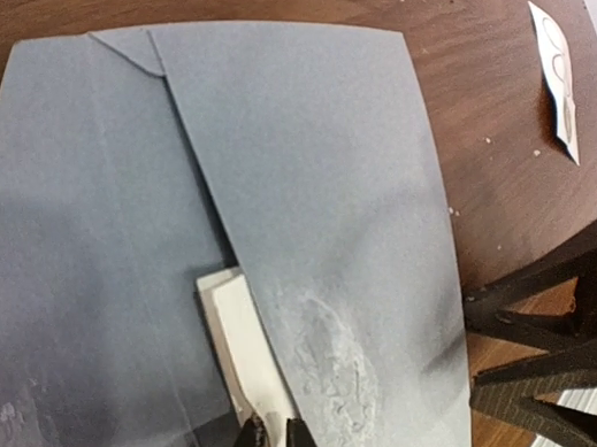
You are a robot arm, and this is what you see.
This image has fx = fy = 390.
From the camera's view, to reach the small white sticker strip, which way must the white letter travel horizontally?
right
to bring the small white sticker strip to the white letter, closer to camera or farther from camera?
closer
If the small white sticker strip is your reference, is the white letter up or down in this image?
down
